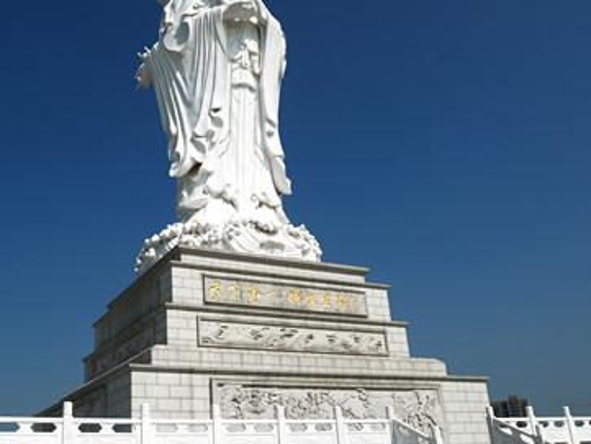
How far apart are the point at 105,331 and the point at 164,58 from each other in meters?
7.59

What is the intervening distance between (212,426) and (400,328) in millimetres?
7557

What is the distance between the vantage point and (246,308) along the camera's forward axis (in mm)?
13734

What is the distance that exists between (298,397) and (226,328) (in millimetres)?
1957

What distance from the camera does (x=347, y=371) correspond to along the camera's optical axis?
13683 millimetres

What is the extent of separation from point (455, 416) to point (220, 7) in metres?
11.8

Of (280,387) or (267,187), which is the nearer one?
(280,387)

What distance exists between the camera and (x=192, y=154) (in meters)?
16.4

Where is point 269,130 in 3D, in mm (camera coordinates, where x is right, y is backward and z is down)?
(-783, -17876, -2496)

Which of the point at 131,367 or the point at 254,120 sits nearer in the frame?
the point at 131,367

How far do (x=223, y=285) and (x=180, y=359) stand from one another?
234 centimetres

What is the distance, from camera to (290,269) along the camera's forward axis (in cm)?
1498

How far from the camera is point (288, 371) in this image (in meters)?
12.8

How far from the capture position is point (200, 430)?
1092cm

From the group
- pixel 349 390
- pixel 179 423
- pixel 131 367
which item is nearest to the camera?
pixel 179 423

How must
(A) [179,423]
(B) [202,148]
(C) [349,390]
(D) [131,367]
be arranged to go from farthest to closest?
(B) [202,148] → (C) [349,390] → (D) [131,367] → (A) [179,423]

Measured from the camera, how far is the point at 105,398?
1220 centimetres

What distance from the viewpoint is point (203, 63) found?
1741cm

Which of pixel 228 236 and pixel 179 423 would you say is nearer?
pixel 179 423

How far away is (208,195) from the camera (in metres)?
16.2

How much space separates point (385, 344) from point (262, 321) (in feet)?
10.5

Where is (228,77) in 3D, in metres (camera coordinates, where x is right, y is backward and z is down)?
(-1.86, -17.52, -3.87)

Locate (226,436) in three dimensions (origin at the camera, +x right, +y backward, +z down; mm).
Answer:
(-997, -9147, 3016)
